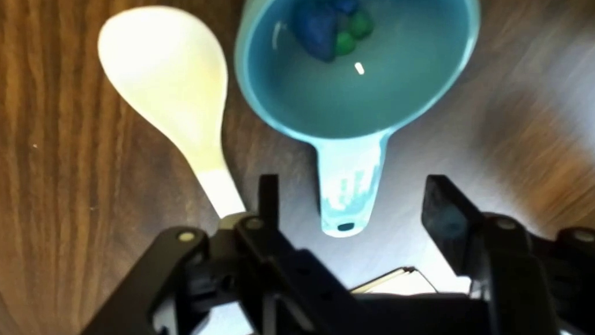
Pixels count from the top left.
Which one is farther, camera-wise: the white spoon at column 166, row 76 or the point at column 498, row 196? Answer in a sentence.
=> Comparing the point at column 498, row 196 and the white spoon at column 166, row 76, the more distant object is the point at column 498, row 196.
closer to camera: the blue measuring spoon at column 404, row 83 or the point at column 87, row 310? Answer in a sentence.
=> Comparing the blue measuring spoon at column 404, row 83 with the point at column 87, row 310, the nearer to the camera is the blue measuring spoon at column 404, row 83.
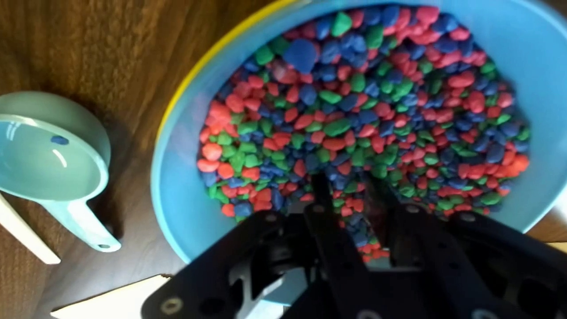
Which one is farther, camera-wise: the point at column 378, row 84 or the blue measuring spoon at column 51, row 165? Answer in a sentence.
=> Comparing the blue measuring spoon at column 51, row 165 and the point at column 378, row 84, the more distant object is the blue measuring spoon at column 51, row 165.
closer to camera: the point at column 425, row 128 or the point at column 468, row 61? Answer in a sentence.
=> Comparing the point at column 425, row 128 with the point at column 468, row 61, the nearer to the camera is the point at column 468, row 61.
